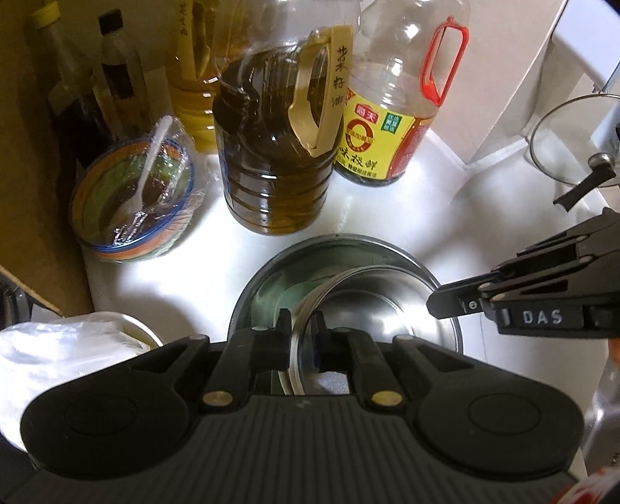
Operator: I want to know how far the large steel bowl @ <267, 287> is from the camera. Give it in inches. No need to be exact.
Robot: 10 inches
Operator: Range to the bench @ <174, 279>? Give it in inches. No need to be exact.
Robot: 10 inches
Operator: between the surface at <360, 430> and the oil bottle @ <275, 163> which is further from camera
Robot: the oil bottle @ <275, 163>
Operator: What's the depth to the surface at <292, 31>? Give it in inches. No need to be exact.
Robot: 5 inches
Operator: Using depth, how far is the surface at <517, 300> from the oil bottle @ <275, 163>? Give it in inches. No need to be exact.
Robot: 7 inches
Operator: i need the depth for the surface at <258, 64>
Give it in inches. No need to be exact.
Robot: 6 inches
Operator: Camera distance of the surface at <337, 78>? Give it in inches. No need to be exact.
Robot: 6 inches
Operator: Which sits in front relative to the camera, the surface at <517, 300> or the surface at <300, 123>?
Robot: the surface at <517, 300>
